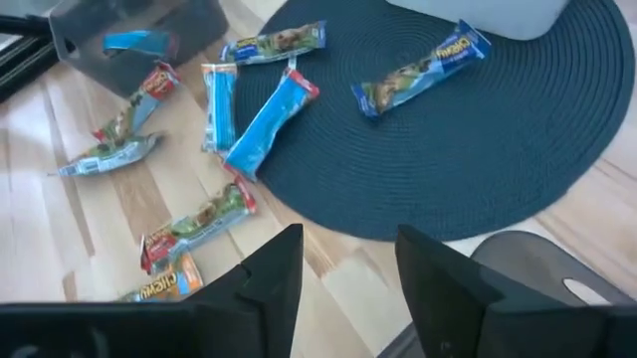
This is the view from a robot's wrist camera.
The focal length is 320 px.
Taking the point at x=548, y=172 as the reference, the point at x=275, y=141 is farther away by 8.4 cm.
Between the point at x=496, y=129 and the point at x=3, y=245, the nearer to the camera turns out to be the point at x=496, y=129.
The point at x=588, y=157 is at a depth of 24.7 cm.
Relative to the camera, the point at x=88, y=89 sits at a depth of 46.9 cm.
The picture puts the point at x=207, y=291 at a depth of 6.2 cm.
